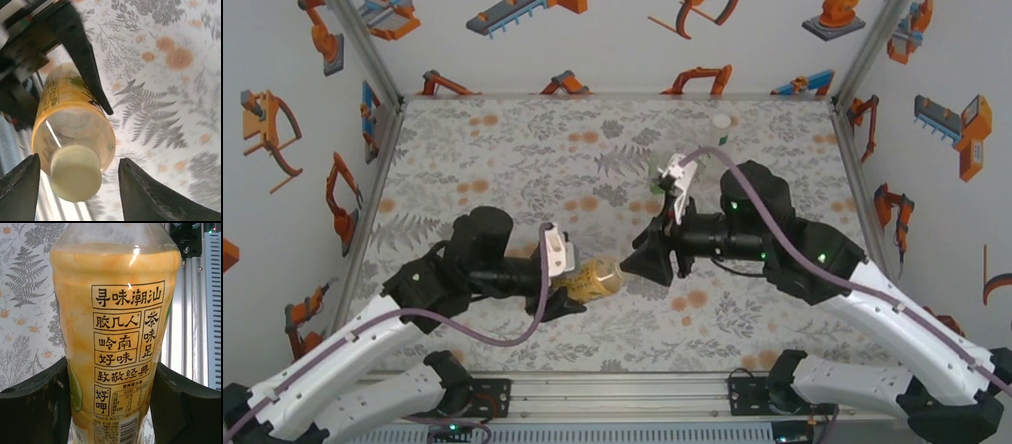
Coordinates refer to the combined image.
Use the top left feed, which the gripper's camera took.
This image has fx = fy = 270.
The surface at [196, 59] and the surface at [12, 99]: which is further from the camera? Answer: The surface at [196, 59]
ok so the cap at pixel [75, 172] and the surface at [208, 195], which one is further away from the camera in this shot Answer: The surface at [208, 195]
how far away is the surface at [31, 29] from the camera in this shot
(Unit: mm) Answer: ~193mm
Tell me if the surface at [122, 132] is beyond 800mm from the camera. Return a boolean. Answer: False
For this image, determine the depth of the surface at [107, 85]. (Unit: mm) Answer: ~529mm
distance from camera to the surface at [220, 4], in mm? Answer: ~538mm
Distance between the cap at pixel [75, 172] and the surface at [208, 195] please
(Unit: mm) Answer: ~330mm
